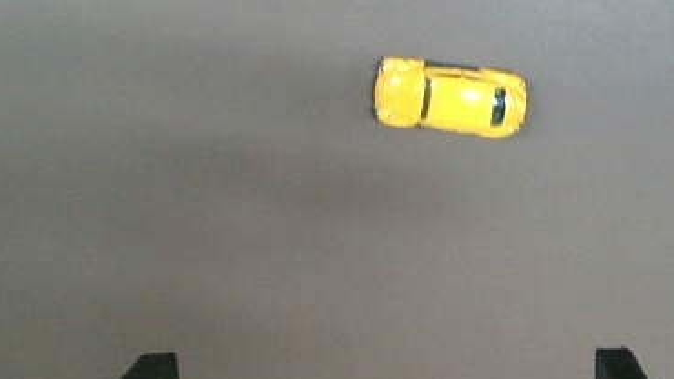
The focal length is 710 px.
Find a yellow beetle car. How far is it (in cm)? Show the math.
Location: (458, 99)
Edges: (376, 89), (528, 107)
Apparent span = sqrt((528 - 376)^2 + (107 - 89)^2) = 153 px
Physical span ≈ 10.4 cm
Distance = focal length * physical span / apparent span = 710 * 10.4 / 153 = 48.3 cm
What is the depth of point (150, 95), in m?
0.521
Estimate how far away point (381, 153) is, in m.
0.521
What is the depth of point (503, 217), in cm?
52.4
